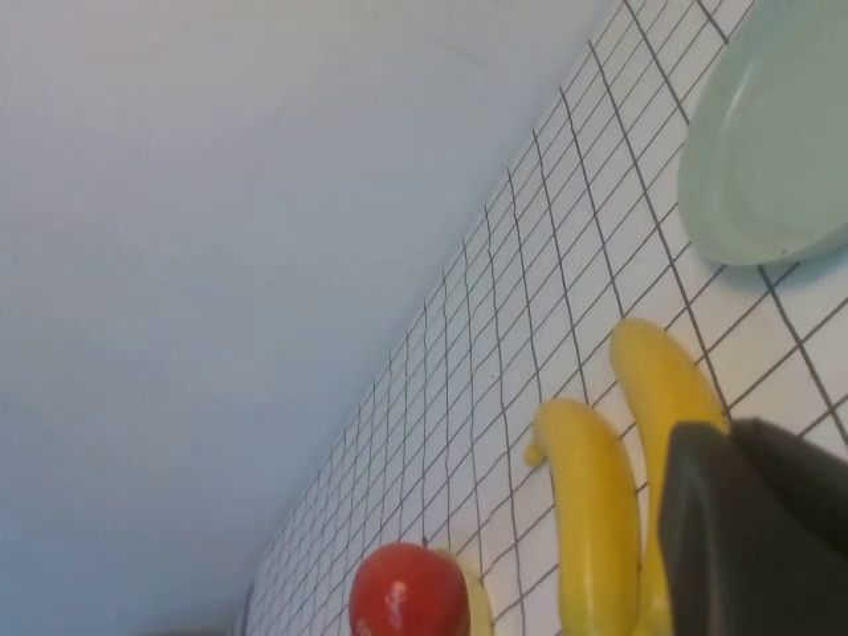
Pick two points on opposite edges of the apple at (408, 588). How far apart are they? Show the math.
True size ≈ 7.6 cm
Opposite edges: (353, 588), (465, 588)
Size in pixels = 465 - 353 = 112 px
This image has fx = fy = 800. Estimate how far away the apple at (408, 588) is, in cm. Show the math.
Depth = focal length * true size / size in pixels = 800 * 7.6 / 112 = 54.3 cm
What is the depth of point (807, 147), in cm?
44.8
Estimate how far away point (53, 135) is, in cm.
85.8
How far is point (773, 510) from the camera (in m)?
0.089
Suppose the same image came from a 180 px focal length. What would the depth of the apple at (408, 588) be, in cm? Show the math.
Depth = focal length * true size / size in pixels = 180 * 7.6 / 112 = 12.2 cm
